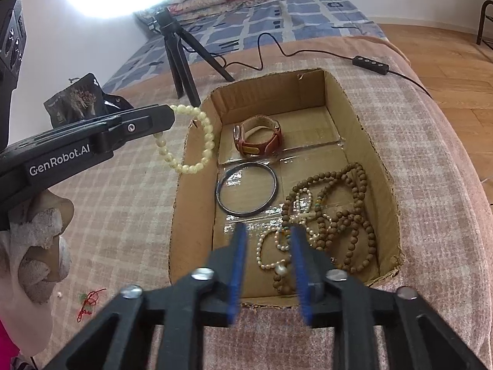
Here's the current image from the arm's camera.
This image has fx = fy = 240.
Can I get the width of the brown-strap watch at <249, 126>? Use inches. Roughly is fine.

2 inches

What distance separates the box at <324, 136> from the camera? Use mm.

284 millimeters

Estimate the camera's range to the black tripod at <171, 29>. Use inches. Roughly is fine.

12 inches

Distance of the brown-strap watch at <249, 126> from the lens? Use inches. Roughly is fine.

12 inches

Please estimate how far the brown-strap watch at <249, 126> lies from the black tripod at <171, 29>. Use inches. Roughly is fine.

8 inches

